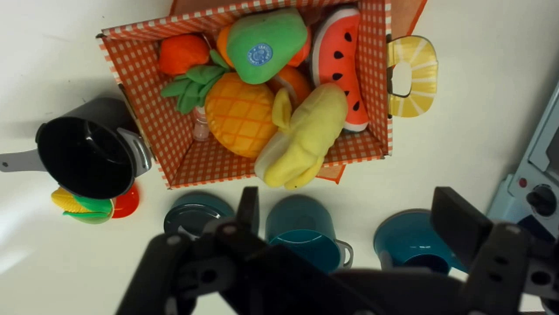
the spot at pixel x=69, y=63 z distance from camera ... 40.8 cm
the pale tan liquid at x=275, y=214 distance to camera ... Not in this picture
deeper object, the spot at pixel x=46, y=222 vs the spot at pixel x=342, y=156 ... The spot at pixel x=46, y=222
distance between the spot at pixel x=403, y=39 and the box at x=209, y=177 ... 24.7 cm
